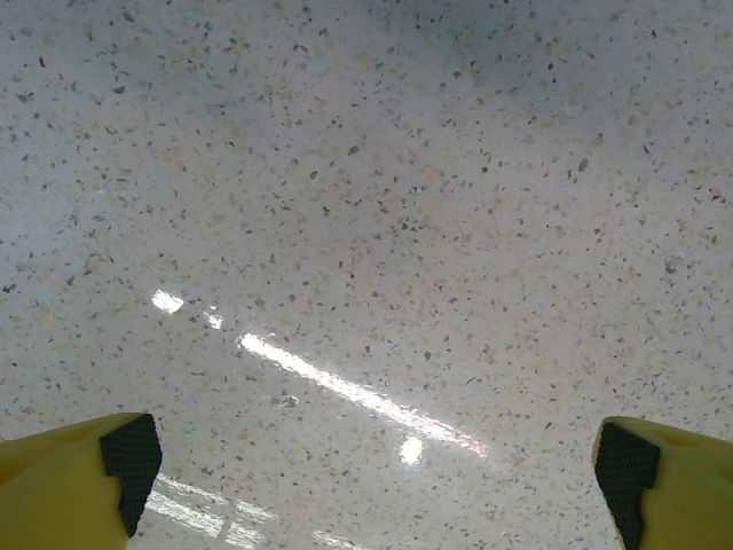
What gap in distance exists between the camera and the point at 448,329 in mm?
201

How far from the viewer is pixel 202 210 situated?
0.182 meters

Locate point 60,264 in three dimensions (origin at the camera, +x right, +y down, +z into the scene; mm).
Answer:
(-129, -4, 186)

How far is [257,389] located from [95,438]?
0.430 feet

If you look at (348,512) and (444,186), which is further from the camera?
(348,512)

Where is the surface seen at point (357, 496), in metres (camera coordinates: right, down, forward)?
(-0.004, 0.113, 0.225)

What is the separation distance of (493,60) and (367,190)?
6.9cm

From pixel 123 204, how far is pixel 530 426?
210mm

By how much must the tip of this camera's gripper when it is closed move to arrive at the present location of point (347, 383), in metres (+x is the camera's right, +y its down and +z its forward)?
(-0.010, 0.016, 0.114)

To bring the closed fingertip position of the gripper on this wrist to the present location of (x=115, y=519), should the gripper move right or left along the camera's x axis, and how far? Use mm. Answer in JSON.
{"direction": "left", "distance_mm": 47}

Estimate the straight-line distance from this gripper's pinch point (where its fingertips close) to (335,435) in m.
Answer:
0.130

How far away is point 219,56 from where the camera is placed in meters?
0.166

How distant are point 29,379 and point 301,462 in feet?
0.428

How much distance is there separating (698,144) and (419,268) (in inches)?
4.93

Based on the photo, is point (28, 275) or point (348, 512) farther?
point (348, 512)

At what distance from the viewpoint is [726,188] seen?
0.614 ft

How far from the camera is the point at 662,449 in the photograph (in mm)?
73

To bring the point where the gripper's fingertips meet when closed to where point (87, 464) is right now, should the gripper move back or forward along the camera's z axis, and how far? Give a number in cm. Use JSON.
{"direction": "back", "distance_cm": 2.0}

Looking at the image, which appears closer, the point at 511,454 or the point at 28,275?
the point at 28,275

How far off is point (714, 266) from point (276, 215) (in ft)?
0.635

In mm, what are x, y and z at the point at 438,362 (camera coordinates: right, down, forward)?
(33, 41, 205)

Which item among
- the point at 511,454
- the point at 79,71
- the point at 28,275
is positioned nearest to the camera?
the point at 79,71

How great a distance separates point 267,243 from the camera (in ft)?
0.612

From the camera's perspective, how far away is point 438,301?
19.7cm

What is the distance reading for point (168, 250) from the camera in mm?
186

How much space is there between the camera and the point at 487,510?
0.757ft

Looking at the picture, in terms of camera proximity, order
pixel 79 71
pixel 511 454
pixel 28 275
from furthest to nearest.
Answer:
pixel 511 454, pixel 28 275, pixel 79 71
